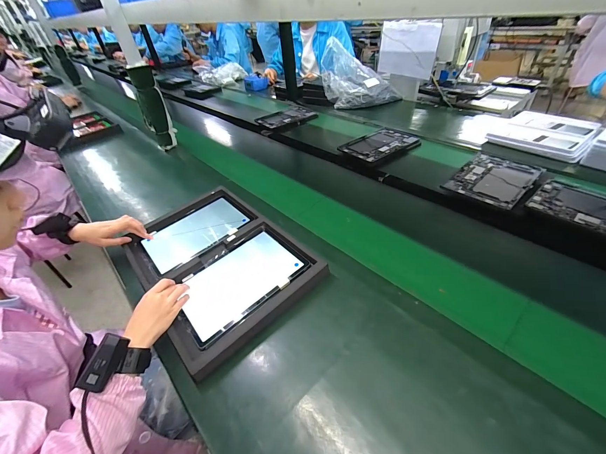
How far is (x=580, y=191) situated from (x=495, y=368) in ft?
1.837

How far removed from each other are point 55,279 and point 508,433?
6.013 ft

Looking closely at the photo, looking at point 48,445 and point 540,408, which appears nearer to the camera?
point 48,445

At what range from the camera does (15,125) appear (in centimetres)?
33.5

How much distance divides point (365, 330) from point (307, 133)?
1283 mm

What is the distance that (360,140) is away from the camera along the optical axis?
39.93 inches

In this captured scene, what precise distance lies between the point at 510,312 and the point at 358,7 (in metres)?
0.515

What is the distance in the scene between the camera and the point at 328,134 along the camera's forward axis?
1521 mm

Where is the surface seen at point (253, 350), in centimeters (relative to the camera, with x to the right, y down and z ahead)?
(-8.6, 21.3, 46.8)

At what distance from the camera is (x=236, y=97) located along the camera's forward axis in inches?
72.18

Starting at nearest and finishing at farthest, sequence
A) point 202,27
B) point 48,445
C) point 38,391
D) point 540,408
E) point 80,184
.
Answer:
point 48,445 < point 540,408 < point 38,391 < point 80,184 < point 202,27

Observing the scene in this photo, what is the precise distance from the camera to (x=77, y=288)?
1.552m

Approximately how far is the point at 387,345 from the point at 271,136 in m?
0.936

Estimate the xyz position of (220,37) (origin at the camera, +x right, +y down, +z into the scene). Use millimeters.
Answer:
(-701, -1602, 2292)

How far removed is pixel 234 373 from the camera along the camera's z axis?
0.443 metres

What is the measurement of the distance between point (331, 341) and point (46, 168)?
5.452 feet

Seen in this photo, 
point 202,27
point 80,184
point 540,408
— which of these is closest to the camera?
point 540,408

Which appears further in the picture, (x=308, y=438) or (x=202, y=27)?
(x=202, y=27)

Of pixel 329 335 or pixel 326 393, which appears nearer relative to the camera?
pixel 326 393

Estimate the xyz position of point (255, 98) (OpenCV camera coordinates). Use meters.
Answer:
(-0.287, -0.783, 1.652)

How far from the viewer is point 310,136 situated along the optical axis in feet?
5.061

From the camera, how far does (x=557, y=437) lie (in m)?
0.340

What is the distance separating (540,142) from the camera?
33.69 inches
